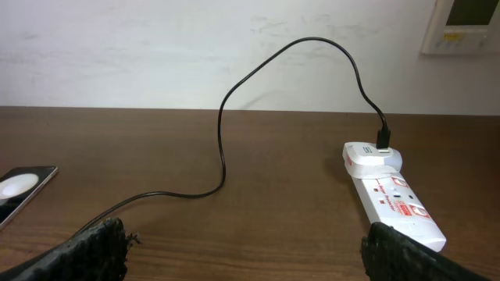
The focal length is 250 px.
What's the approach distance from the fingertips to the phone at (25, 179) (centimetres)?

Roughly 25 cm.

Should the end effector go left or right so it's aligned with the phone at (25, 179)?

left

